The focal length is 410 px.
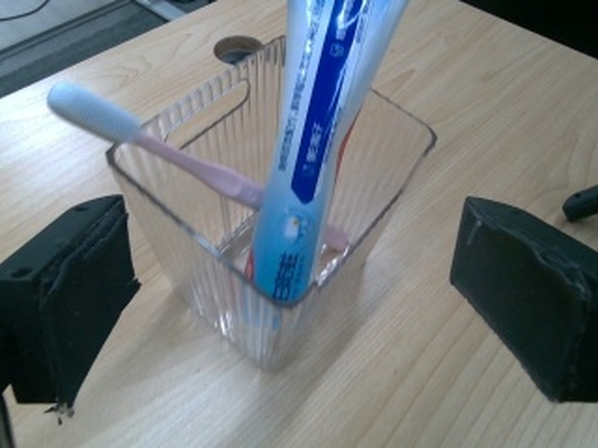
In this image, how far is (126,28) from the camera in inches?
55.38

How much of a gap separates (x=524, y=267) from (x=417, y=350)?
0.553ft

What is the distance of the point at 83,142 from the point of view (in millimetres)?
300

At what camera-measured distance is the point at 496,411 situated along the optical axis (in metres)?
0.221

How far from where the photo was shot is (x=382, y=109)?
191 mm

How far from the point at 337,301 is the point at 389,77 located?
0.761 feet

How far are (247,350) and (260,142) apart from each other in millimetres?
112

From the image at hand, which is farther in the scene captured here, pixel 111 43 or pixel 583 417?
pixel 111 43

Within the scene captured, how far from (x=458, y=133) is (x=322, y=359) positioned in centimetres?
22.3

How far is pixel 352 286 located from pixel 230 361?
0.086 m

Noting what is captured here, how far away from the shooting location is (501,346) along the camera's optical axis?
24.2 cm

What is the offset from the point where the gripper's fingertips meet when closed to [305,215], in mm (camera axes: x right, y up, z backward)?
(1, 6, -62)

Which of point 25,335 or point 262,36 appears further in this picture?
point 262,36

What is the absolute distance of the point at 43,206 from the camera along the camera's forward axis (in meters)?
0.264

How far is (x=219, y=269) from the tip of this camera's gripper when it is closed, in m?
0.051

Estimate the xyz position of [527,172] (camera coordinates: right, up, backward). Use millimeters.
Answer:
(175, 39, -324)

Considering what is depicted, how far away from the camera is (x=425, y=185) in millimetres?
307

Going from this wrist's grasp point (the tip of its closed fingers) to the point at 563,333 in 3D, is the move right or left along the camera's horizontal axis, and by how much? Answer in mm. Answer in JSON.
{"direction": "right", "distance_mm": 44}

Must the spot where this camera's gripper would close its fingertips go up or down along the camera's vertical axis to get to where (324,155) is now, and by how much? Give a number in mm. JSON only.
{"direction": "up", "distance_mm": 30}

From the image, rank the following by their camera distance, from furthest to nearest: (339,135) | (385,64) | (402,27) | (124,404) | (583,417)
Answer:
(402,27)
(385,64)
(583,417)
(124,404)
(339,135)

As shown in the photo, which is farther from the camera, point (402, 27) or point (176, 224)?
point (402, 27)

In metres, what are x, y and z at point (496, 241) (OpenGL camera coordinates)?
(0.041, -0.004, -0.088)

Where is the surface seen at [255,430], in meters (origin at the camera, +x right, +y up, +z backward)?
(-0.022, -0.104, -0.203)

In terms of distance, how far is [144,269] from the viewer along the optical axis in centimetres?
24.6

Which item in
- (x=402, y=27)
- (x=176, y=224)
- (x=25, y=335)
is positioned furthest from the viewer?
(x=402, y=27)

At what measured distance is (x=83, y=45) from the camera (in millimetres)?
1333
